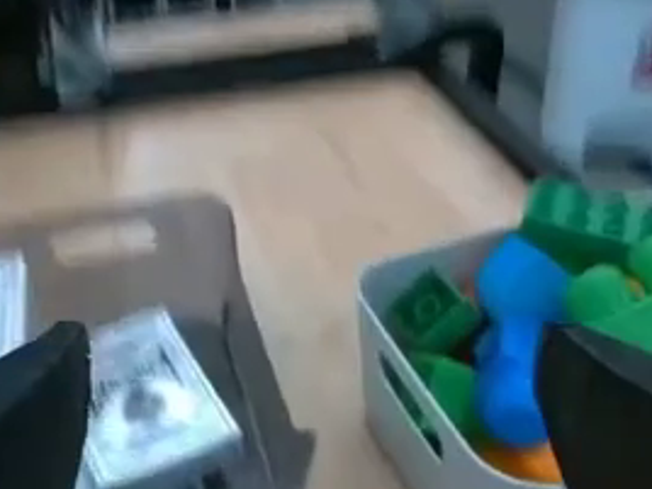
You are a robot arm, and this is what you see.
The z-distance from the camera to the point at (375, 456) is 391 mm.
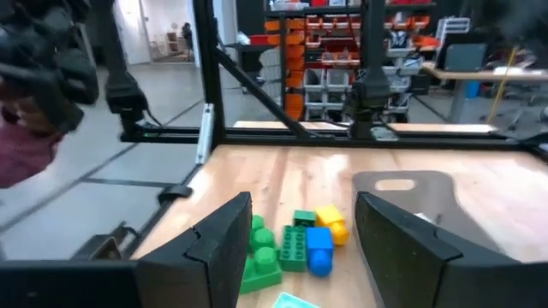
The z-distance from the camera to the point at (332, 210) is 402 mm.
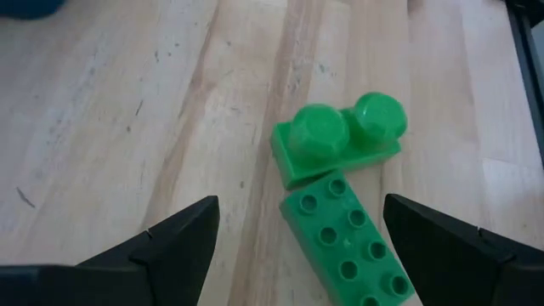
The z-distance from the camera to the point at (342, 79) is 179 mm.
